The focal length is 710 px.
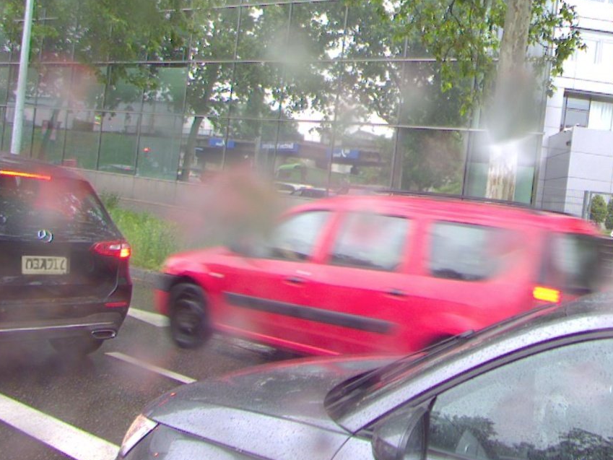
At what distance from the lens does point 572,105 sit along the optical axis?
43.4 metres

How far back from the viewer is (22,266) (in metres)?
5.23

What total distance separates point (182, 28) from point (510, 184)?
14968 mm

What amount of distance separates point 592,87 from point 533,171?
2605 cm

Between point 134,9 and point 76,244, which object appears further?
point 134,9

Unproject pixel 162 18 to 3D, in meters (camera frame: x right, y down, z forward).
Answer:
(-3.70, -5.42, 20.05)

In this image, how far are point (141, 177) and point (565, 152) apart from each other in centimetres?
2136

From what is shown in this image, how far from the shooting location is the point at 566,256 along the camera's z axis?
4693 millimetres

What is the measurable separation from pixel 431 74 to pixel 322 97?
7.52m

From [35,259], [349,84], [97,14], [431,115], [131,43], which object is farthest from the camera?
[431,115]

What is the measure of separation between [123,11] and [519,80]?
449 inches

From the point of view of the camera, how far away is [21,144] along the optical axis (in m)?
16.3

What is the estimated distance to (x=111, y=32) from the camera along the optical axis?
19.7 meters

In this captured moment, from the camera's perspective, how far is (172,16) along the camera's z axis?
21819 millimetres

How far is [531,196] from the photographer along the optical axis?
61.2 feet

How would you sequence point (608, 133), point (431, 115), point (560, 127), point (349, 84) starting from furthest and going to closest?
point (560, 127), point (608, 133), point (431, 115), point (349, 84)

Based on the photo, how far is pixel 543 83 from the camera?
1258 cm

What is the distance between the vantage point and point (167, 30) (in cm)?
2204

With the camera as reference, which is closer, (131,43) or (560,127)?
(131,43)

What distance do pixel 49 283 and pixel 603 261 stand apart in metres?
4.18

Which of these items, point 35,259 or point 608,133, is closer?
point 35,259

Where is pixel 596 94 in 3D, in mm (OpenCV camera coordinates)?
(17664, -8017, 41060)

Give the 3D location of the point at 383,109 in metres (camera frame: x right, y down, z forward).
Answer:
(3.82, -5.64, 34.54)
